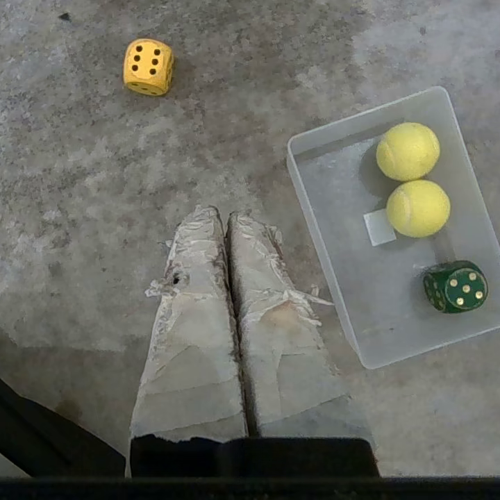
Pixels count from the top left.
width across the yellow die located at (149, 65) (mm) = 56
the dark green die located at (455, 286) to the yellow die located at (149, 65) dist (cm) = 43
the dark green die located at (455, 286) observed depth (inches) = 20
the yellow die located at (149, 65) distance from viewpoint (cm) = 51
